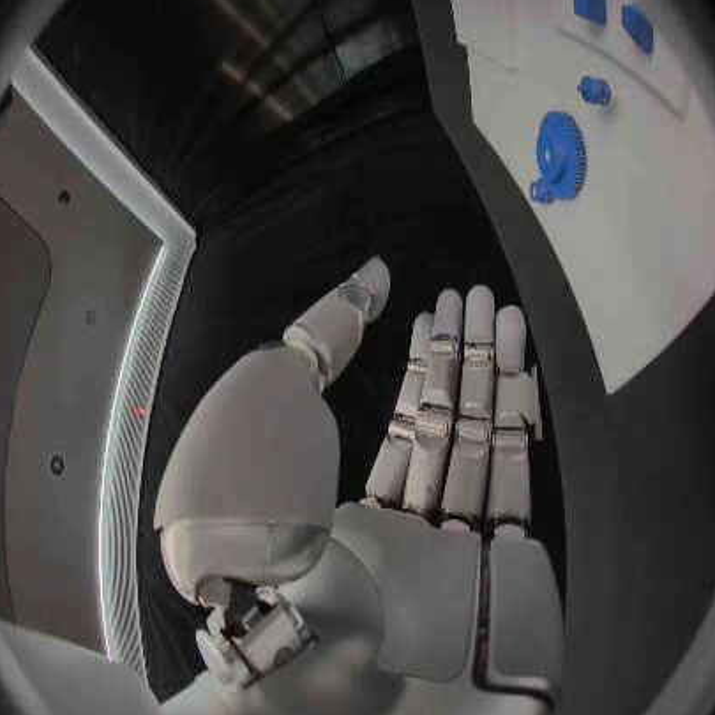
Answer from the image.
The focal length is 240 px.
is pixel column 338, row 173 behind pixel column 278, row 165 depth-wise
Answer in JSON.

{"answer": false}

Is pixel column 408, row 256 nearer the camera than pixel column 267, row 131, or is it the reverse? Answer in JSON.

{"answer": "pixel column 408, row 256"}

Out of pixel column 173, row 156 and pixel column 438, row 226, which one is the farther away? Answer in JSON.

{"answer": "pixel column 173, row 156"}

